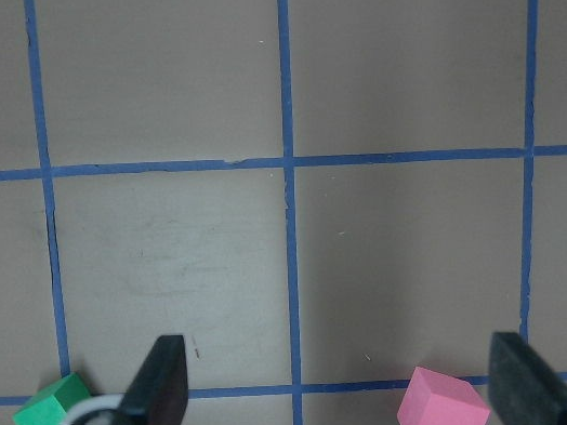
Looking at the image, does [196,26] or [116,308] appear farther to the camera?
[116,308]

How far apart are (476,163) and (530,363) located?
1.339ft

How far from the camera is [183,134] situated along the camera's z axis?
1.636 feet

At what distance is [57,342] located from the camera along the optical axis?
52.6 centimetres

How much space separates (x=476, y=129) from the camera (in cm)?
49.3

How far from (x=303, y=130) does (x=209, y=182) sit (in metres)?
0.106

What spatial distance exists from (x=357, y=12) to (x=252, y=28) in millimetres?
101

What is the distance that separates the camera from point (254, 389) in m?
0.527

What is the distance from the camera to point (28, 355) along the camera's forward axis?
52.8 centimetres

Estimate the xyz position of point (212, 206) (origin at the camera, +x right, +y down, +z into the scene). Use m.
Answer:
(-0.070, -0.006, 0.506)

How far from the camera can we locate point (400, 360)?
521 millimetres

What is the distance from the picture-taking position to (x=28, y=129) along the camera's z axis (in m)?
0.501

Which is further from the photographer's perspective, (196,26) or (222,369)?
(222,369)

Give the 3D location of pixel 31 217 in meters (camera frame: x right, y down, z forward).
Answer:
(-0.250, 0.005, 0.511)

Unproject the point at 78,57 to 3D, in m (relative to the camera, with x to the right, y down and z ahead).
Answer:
(-0.196, -0.148, 0.492)

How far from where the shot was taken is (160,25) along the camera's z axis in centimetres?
48.7

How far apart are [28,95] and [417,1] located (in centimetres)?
38.3

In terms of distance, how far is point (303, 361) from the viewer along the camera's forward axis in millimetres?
523

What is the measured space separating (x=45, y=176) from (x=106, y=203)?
2.52 inches

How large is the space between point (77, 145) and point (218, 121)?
0.139m
